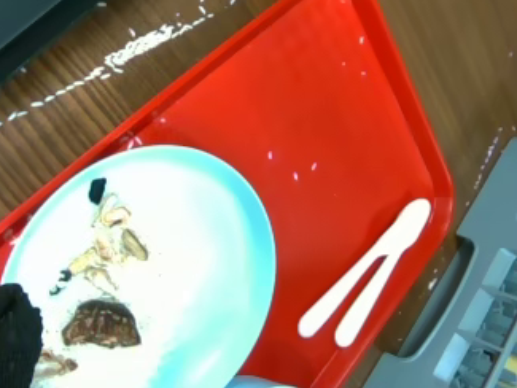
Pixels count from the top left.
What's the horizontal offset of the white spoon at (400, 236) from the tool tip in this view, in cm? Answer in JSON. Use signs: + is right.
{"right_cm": 10.8}
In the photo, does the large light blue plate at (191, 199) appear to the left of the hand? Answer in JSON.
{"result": true}
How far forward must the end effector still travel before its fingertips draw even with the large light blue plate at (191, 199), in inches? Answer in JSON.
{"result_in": 8.6}
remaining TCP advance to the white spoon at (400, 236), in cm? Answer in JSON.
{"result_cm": 32.0}
